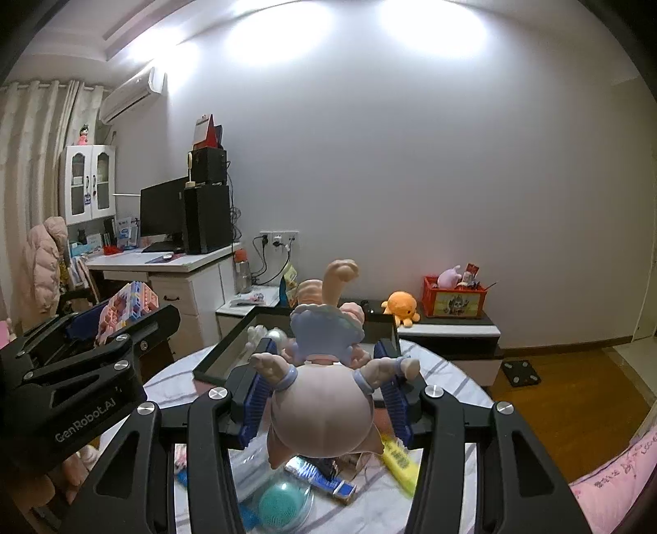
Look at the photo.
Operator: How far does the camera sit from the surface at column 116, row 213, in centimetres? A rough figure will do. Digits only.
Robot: 168
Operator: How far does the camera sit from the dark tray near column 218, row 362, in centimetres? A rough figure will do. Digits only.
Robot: 35
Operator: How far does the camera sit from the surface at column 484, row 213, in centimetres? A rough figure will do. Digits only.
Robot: 117
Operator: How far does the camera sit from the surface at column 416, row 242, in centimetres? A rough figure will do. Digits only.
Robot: 130
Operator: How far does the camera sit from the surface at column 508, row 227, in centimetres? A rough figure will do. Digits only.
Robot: 115
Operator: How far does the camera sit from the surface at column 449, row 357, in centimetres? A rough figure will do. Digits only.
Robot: 104
